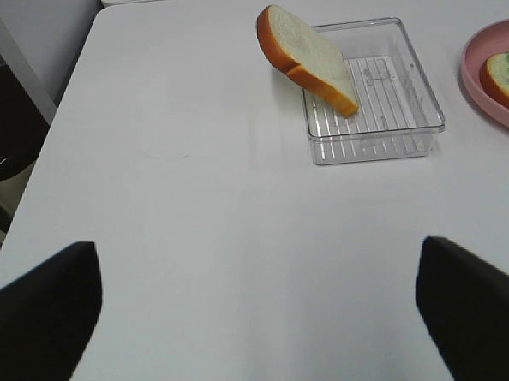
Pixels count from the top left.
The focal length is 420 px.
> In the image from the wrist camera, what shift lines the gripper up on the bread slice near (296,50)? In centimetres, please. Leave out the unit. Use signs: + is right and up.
+4.6, +2.1
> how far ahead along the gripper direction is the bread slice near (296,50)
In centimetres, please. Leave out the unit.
35.0
